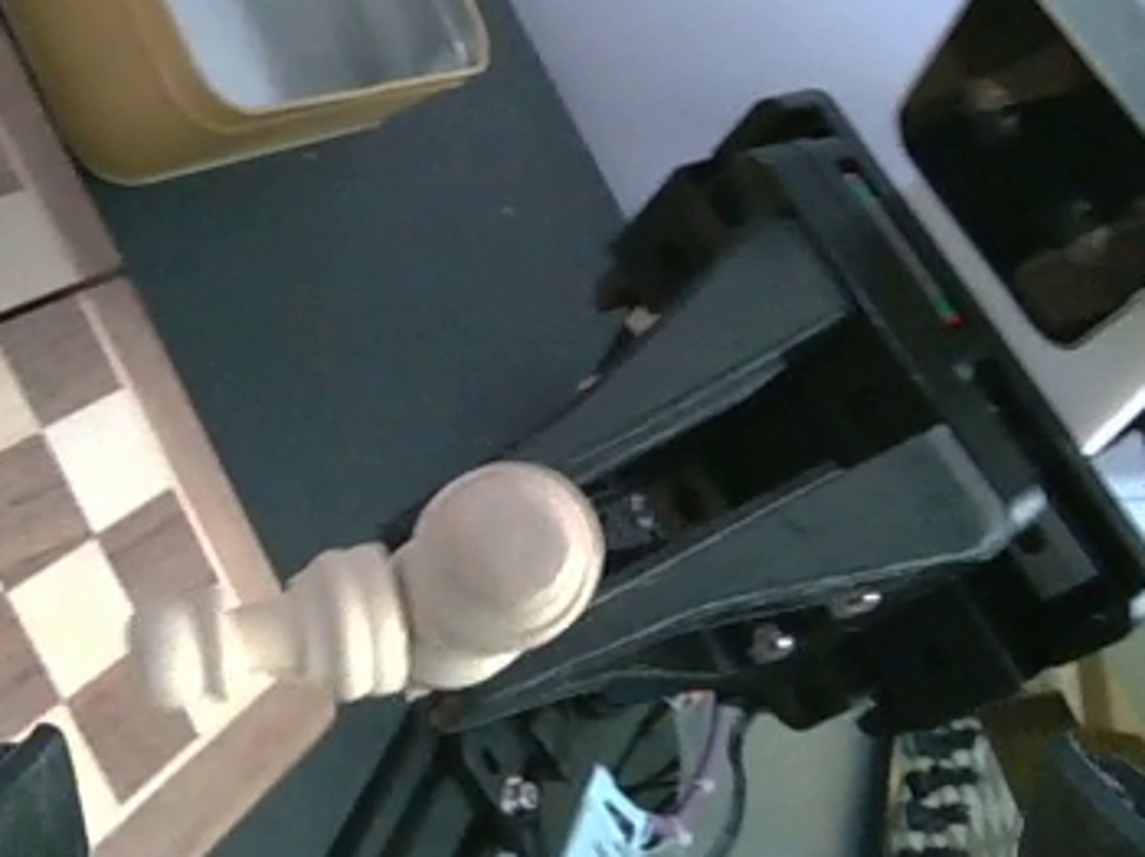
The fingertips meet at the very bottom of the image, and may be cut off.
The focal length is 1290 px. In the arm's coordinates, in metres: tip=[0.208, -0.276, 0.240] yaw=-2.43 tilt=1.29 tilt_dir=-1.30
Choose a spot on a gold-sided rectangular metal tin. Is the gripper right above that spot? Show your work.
Gold-sided rectangular metal tin: pixel (282, 106)
Spot straight below the gripper: left of the image
Gap right in the image ~ 0.096 m
Gap up in the image ~ 0.261 m
Image right, in the arm's axes = (cos(yaw), sin(yaw)) = (cos(-2.43), sin(-2.43)) = (-0.757, -0.653)
Image up, in the arm's axes = (-sin(yaw), cos(yaw)) = (0.653, -0.757)
Move = gap right * image right + gap up * image up = 0.096 * (-0.757, -0.653) + 0.261 * (0.653, -0.757) = (0.098, -0.260) m
Goal = tip + move = (0.208, -0.276) + (0.098, -0.260) = (0.306, -0.536) m
Length of the move = sqrt(0.098**2 + (-0.260)**2) = 0.278 m
Lined up (within 0.02 m)? 0.278 >= 0.02, so no
